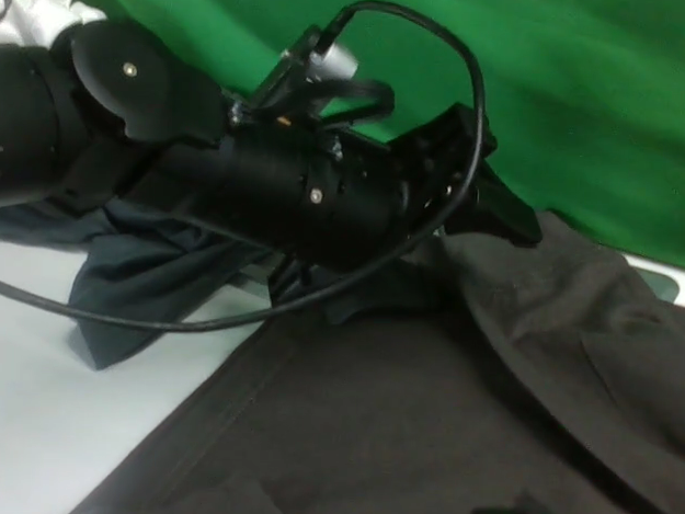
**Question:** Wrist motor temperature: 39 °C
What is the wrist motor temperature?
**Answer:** 39 °C

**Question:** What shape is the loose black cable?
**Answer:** It is long, thin and curved.

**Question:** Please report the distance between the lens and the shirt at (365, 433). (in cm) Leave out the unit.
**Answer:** 49.4

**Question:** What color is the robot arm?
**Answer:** The robot arm is mostly black.

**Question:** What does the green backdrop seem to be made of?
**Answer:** It seems to be made of fabric.

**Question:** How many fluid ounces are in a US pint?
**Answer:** 16 fluid ounces

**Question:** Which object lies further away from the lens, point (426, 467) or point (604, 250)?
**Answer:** point (604, 250)

